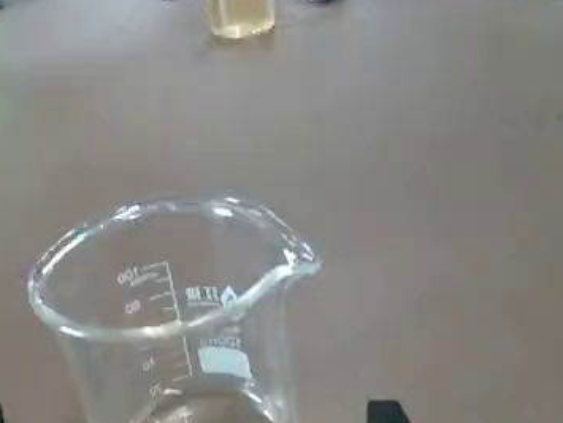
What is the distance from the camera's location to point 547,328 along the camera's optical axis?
0.214 metres

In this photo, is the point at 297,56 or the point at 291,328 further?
the point at 297,56

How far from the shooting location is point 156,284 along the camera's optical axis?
172mm

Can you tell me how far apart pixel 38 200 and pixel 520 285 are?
0.251 m

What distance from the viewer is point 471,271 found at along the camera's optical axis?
245mm

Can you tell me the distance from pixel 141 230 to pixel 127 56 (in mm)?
494

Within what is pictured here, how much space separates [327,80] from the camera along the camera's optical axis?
1.556ft

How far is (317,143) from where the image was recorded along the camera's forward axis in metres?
0.370

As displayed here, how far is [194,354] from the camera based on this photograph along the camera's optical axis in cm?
17.0

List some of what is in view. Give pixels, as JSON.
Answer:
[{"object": "small spouted beaker", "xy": [175, 371]}]

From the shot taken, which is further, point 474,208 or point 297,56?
point 297,56

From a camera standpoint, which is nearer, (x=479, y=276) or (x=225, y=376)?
(x=225, y=376)

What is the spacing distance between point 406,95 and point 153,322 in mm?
301

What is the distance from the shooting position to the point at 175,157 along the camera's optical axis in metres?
0.372

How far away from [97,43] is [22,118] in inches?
9.52

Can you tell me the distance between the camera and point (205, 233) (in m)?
0.167

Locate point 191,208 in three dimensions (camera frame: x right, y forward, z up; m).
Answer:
(-0.025, 0.166, 0.001)

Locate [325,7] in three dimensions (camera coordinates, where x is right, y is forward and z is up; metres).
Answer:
(0.051, 0.714, 0.239)
